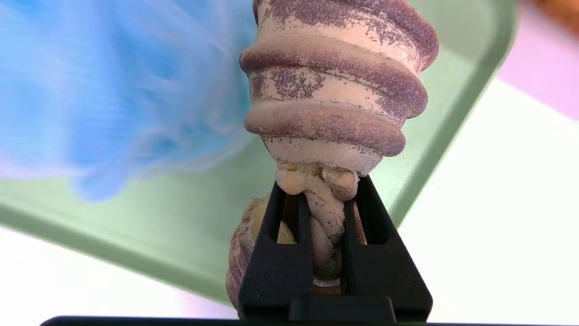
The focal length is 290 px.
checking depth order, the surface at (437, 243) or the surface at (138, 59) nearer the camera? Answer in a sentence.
The surface at (138, 59) is in front.
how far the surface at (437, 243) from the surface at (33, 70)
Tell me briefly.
Somewhere around 30.1 centimetres.
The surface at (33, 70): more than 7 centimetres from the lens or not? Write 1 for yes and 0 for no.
1
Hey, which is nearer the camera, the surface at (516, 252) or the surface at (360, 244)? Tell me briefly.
Going with the surface at (360, 244).
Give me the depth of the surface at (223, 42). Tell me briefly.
18.0 centimetres from the camera.
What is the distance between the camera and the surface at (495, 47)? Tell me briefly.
18.6 centimetres.
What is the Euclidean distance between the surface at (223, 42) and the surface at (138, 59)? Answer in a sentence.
I get 5.4 centimetres.
